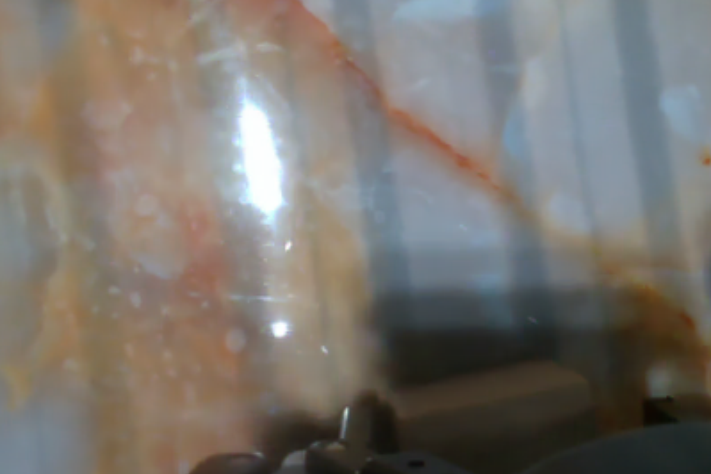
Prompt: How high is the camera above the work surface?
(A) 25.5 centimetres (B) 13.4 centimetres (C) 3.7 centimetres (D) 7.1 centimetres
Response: A

